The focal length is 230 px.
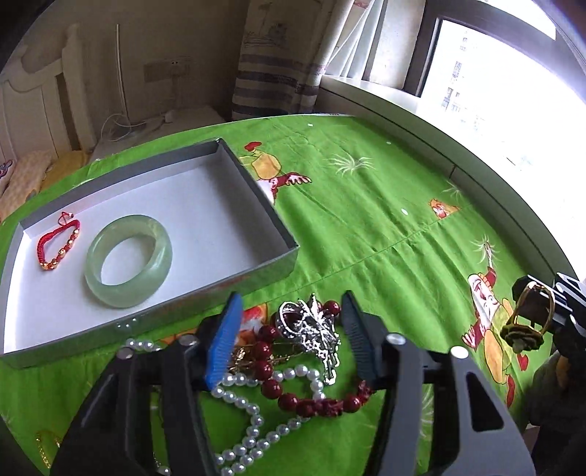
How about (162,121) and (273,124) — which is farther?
(162,121)

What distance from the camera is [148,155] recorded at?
0.249 meters

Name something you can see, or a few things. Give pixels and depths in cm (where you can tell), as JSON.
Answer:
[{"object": "pale green jade bangle", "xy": [129, 261]}, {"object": "green cartoon bedsheet", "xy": [366, 220], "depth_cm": 21.0}, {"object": "grey box", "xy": [278, 234], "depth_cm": 15.8}, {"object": "red cord bracelet", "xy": [60, 244]}, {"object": "dark red bead bracelet", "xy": [315, 403]}, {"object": "silver pendant", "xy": [311, 326], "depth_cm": 12.8}]

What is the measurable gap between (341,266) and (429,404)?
129 millimetres

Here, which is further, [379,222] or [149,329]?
[379,222]

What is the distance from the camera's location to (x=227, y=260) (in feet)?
0.534

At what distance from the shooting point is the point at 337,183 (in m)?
0.245

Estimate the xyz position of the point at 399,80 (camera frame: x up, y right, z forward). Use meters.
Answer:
(0.594, 0.396, 0.605)

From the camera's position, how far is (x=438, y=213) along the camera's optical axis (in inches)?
9.39

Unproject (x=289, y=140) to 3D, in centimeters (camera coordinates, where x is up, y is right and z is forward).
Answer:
(14.5, -0.4, 30.3)

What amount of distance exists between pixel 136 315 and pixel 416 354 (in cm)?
13.4

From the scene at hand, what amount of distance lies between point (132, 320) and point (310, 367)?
0.108m

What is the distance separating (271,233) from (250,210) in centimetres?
3.7

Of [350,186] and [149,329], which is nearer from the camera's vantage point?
[149,329]

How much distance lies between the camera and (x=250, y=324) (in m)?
0.136

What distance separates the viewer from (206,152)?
22.6 cm

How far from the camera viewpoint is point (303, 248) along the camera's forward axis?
180mm

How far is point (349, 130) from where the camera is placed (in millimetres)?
367
